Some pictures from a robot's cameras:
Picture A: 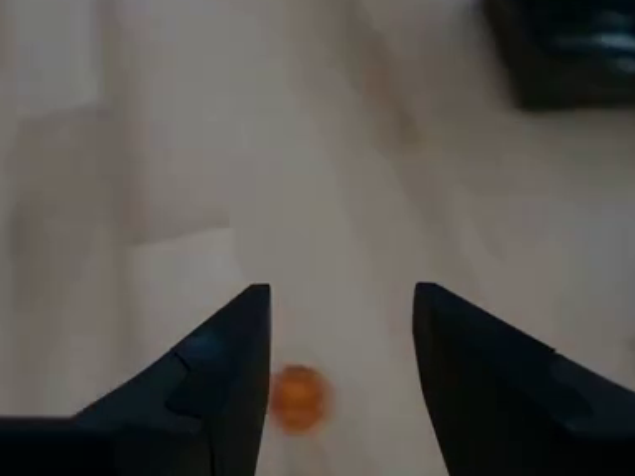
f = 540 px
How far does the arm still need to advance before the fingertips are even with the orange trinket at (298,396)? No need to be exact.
The orange trinket at (298,396) is 6 cm ahead.
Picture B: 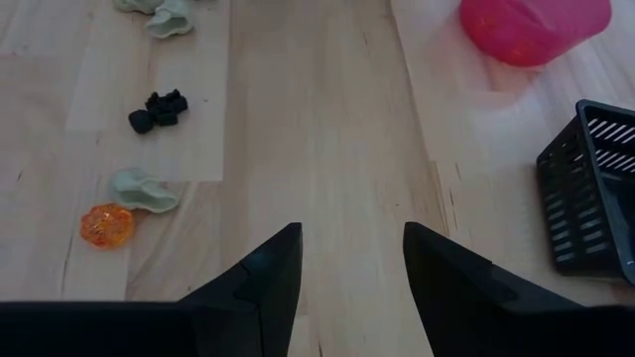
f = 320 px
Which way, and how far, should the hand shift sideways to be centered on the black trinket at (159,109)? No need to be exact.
My estimate is 11 cm left.
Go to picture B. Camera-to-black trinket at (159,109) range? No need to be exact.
I'd estimate 20 cm.
